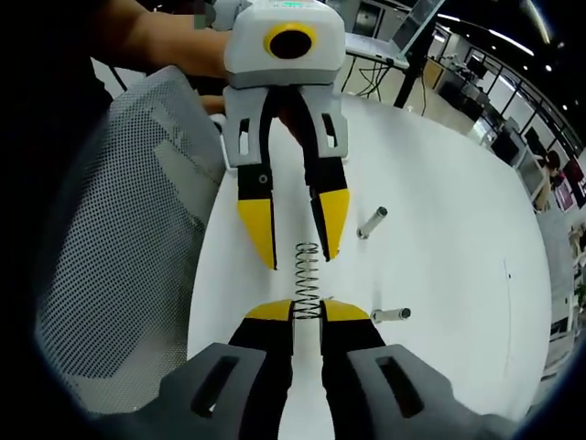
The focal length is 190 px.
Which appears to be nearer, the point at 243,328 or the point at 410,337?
the point at 243,328

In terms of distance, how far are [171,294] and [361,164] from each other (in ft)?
1.108

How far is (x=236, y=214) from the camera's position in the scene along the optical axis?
23.4 centimetres

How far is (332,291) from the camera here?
197mm

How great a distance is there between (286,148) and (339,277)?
210 mm

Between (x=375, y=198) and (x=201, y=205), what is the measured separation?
25.7 centimetres

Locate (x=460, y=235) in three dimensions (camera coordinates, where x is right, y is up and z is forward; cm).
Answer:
(27.8, -3.1, 25.4)

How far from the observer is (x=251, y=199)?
0.380 feet

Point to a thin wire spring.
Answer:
(308, 271)

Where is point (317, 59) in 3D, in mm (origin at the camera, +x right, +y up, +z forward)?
(10, 93, 86)

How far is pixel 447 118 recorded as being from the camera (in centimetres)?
238.6

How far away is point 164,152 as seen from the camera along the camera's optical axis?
0.597ft

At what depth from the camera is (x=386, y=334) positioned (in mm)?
175

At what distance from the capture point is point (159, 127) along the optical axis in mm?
166

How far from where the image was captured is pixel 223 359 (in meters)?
0.050

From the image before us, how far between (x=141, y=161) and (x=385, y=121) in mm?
475

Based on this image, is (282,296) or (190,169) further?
(190,169)

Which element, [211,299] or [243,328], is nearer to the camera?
[243,328]
